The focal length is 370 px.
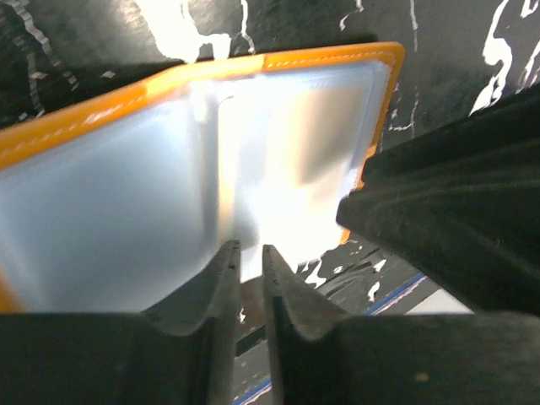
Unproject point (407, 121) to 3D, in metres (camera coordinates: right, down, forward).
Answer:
(0.066, -0.039, 0.178)

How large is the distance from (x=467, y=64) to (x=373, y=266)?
147 mm

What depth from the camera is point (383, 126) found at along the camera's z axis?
16.9cm

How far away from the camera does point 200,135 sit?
0.381 ft

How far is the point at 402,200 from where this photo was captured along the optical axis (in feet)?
0.367

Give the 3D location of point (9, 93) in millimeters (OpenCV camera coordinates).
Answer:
(-64, -27, 86)

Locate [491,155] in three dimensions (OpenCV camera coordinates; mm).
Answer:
(57, -12, 95)

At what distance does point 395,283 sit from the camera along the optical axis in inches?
12.12

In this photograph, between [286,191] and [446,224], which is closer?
[446,224]

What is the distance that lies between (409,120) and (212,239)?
0.361 ft

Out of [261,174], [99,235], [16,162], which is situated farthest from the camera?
[261,174]

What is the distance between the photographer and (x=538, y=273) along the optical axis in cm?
9.6

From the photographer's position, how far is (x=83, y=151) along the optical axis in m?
0.100

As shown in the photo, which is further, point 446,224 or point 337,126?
point 337,126

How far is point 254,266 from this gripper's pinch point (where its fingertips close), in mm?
21

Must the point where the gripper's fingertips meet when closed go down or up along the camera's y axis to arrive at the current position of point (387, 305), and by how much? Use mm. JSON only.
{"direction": "down", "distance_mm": 72}

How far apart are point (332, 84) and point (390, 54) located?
0.032 meters

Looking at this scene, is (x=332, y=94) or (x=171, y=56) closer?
(x=171, y=56)

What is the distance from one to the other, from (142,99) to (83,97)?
0.015m

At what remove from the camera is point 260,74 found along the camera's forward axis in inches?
4.57

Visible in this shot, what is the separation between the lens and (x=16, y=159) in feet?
0.305

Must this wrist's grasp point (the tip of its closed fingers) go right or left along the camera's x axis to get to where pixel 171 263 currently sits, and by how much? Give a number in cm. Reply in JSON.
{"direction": "left", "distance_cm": 3.0}

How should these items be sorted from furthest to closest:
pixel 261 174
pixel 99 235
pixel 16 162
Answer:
pixel 261 174 > pixel 99 235 > pixel 16 162

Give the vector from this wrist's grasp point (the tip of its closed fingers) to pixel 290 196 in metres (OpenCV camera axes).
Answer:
(0.017, -0.022, 0.001)

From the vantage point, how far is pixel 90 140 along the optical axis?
100mm

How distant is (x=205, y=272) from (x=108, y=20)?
2.80 inches

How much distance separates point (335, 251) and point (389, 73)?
106mm
